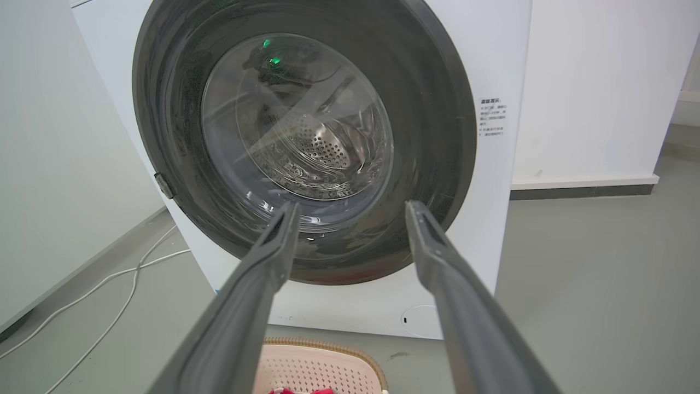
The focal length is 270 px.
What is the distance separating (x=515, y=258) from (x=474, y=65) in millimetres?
677

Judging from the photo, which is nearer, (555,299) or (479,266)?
(479,266)

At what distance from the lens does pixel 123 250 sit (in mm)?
1210

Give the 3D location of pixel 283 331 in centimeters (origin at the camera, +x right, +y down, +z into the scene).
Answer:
(-16.8, 36.2, 69.9)

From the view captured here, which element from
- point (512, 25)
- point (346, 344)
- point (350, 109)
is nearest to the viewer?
point (512, 25)

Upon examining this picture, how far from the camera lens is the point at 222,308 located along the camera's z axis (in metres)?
0.071

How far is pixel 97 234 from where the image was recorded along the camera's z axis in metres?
1.057

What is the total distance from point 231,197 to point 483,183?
0.416m

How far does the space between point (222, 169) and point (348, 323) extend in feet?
1.438

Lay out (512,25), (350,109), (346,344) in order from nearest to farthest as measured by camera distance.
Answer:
(512,25)
(350,109)
(346,344)

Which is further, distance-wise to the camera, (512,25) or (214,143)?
(214,143)

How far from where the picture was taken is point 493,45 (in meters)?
0.301

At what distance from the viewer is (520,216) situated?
94.5 cm

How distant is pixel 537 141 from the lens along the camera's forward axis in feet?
2.984

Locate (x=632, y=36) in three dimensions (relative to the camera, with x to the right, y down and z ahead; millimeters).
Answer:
(793, -432, 708)

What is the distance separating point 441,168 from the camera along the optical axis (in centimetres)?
34.0

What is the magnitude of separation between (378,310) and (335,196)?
27.5 cm

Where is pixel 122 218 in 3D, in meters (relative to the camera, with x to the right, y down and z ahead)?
(-0.985, 0.113, 1.157)

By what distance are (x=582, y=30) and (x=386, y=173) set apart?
2.644 ft

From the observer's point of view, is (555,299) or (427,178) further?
(555,299)

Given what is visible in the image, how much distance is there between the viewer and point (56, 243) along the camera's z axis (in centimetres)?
91.8

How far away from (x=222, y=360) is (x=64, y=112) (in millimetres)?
1358

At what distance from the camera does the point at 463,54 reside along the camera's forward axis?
311 millimetres
